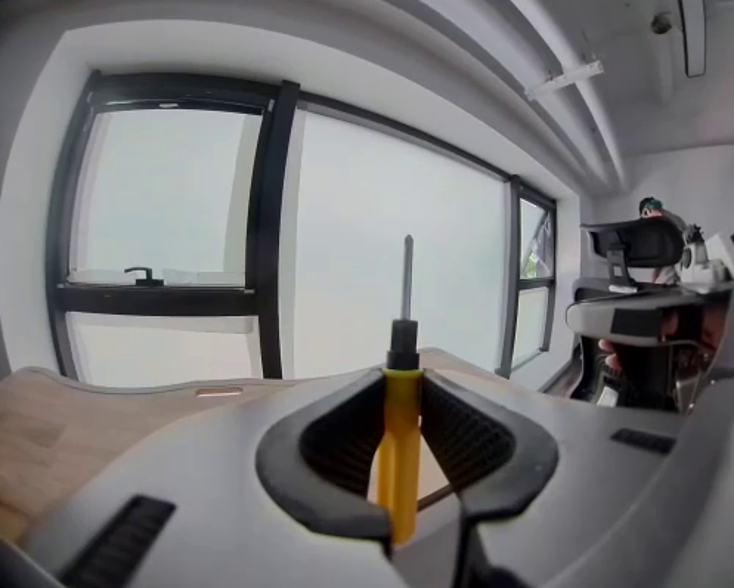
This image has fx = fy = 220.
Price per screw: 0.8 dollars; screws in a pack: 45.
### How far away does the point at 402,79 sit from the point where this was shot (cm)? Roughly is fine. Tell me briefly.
The point at 402,79 sits about 62 centimeters away.

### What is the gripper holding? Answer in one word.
Screwdriver

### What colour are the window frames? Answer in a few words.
Black

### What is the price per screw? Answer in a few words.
0.8 dollars

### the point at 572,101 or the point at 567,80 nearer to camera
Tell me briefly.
The point at 567,80 is closest.

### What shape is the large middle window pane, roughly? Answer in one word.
Rectangular

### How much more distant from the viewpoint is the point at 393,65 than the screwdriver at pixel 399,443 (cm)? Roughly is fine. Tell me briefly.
The point at 393,65 is farther by 48 centimeters.

